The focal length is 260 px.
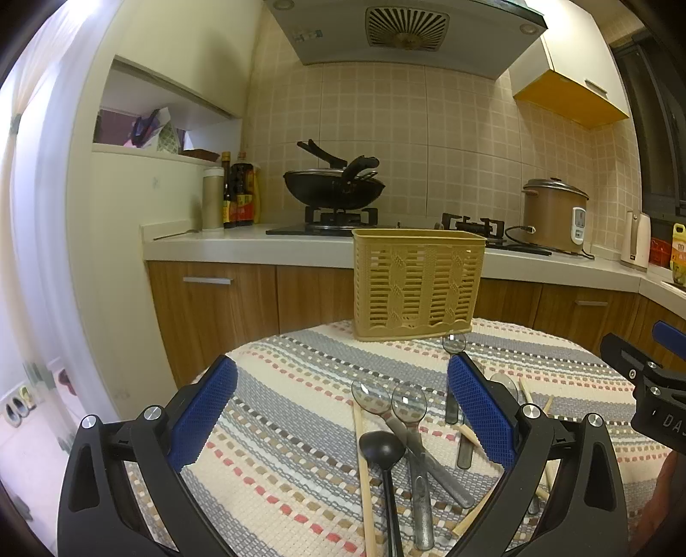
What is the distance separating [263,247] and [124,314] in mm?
424

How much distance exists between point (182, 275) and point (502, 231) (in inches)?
37.68

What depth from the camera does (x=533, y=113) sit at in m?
0.807

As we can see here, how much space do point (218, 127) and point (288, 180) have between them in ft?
2.159

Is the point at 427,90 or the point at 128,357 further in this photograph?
the point at 427,90

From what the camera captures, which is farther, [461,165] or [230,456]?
[461,165]

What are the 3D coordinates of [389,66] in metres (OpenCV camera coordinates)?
(0.206, -0.953, 0.853)

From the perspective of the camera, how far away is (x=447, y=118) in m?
0.895

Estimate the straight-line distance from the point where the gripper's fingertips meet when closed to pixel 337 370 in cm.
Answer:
18.2

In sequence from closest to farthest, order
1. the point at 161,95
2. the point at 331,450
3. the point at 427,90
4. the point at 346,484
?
the point at 346,484
the point at 331,450
the point at 161,95
the point at 427,90

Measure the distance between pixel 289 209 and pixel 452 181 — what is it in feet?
2.299

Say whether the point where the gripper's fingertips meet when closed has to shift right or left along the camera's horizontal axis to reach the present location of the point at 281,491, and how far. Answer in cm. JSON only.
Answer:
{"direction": "left", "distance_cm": 4.4}

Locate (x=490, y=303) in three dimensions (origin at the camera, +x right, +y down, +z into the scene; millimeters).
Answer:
(320, 43, 508)

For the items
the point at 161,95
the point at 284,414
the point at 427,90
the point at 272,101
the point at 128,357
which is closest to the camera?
the point at 284,414

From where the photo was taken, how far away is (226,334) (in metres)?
0.604

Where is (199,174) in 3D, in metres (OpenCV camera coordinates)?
(-0.498, -0.380, 0.761)

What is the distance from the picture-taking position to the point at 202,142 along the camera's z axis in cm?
100.5

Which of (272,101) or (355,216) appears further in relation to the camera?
(272,101)

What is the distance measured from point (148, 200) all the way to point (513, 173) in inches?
53.65

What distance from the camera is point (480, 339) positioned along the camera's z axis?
0.351m

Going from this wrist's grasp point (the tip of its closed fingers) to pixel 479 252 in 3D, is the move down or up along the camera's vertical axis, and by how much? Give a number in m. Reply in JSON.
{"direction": "up", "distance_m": 0.079}

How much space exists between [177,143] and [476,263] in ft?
3.377

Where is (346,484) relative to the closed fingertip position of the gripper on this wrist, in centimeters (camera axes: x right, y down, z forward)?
(0.3, 11.3, 2.2)

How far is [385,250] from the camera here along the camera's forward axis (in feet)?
1.059

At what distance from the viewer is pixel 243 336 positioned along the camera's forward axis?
1.967 feet

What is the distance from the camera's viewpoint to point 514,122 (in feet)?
2.764

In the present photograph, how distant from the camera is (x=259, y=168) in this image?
3.413ft
